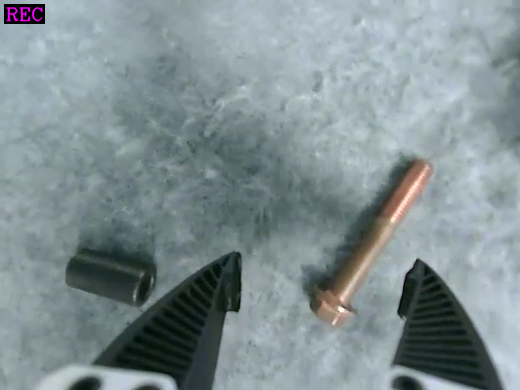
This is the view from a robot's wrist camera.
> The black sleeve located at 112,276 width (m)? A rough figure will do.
0.02 meters
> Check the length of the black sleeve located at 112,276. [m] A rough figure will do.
0.04 meters
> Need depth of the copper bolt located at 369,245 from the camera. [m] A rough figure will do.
0.15 meters
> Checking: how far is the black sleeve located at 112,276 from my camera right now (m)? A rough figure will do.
0.15 meters
